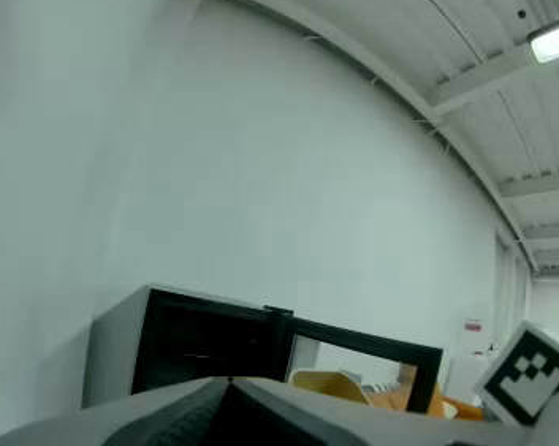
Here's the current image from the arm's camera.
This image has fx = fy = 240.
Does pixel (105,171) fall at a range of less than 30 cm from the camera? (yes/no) no
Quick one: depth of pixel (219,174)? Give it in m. 1.027
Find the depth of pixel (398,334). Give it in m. 1.546
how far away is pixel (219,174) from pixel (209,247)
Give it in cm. 32.7
